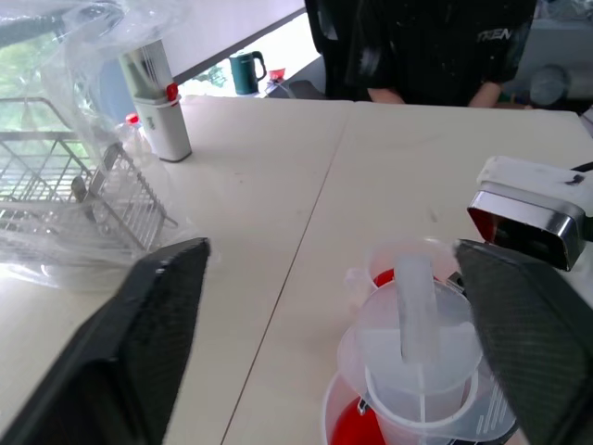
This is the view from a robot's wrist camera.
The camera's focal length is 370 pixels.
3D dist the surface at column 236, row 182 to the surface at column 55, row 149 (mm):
256
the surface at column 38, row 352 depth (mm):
339
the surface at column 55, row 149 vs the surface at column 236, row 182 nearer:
surface at column 55, row 149
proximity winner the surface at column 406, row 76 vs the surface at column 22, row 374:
surface at column 22, row 374
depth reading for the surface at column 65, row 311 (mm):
373
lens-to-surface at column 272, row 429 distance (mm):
277
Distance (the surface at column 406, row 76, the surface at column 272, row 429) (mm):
875
